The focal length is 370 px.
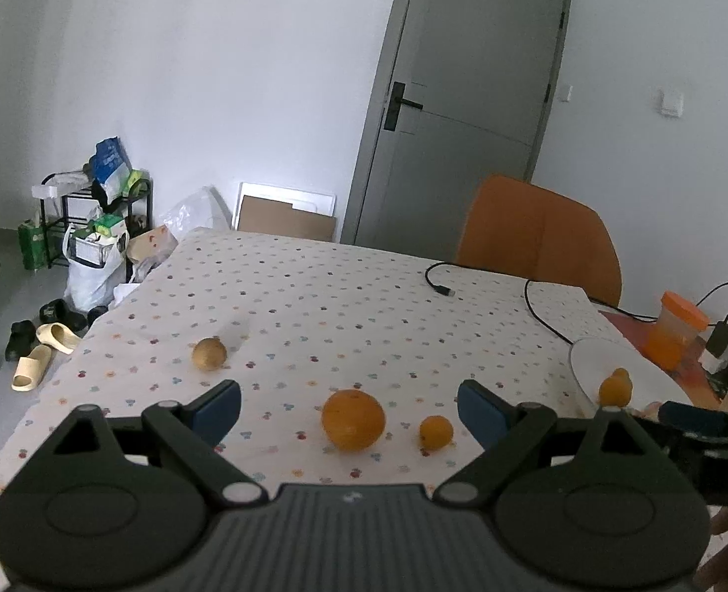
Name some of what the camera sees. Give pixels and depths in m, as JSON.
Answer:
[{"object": "small orange", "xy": [436, 432], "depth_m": 0.246}, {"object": "large orange", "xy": [353, 418], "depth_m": 0.224}, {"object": "brownish round fruit", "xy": [209, 354], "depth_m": 0.263}, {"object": "dotted tablecloth", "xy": [335, 303], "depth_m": 0.409}]

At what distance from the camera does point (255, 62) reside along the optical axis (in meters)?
1.369

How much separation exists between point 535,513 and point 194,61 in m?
1.874

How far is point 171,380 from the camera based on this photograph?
9.87 inches

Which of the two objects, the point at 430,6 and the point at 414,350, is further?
the point at 430,6

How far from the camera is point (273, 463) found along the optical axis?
0.214 metres

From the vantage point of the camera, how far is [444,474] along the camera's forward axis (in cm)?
23.3

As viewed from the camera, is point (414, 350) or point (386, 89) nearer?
point (414, 350)

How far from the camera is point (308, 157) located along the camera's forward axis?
63.36 inches

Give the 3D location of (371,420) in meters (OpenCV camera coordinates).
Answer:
(0.005, 0.080, 0.229)

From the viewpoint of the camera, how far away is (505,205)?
0.759 meters

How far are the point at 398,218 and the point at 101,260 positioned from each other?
1376 millimetres

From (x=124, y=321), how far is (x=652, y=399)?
587 mm

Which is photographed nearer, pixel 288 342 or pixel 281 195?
pixel 288 342

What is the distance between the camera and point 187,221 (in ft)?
4.734

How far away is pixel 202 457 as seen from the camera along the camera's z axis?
0.220ft

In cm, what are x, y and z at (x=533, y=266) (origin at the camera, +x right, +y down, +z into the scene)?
(40.5, -7.0, 82.0)

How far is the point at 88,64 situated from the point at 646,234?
2544mm
